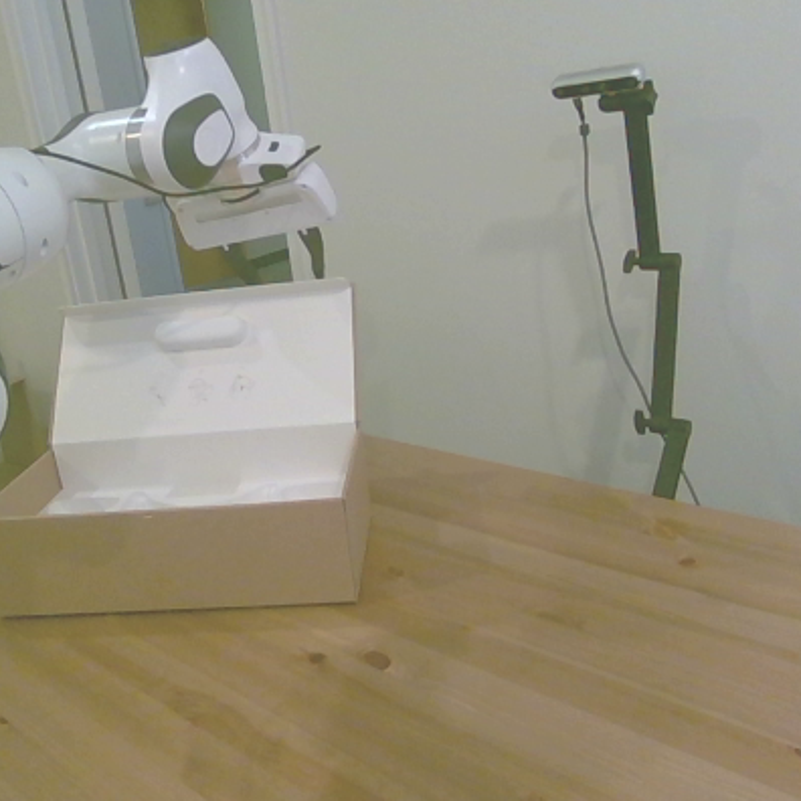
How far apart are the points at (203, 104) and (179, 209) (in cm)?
19.0
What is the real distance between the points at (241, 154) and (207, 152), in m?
0.09
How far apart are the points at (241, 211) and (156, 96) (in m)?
0.20
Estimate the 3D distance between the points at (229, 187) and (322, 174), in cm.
11.0
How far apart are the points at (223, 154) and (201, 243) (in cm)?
19.7
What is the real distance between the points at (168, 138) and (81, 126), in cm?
12.3
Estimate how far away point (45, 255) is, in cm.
64.6
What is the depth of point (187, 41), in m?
0.83
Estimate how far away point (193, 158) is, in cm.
79.5
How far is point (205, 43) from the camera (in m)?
0.84
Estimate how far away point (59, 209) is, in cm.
64.5
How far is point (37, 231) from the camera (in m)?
0.62
